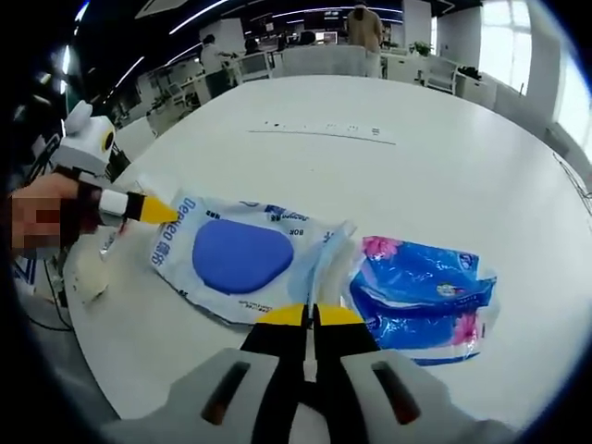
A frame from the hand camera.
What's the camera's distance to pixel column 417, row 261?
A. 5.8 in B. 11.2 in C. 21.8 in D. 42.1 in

A

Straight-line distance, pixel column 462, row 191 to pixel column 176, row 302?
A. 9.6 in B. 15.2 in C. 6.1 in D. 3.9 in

B

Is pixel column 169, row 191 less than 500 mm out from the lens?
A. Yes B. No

A

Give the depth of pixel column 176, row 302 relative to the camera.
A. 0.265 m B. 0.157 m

B

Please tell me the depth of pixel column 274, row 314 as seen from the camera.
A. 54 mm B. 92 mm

B

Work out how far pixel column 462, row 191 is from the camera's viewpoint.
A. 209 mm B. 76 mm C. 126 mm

A

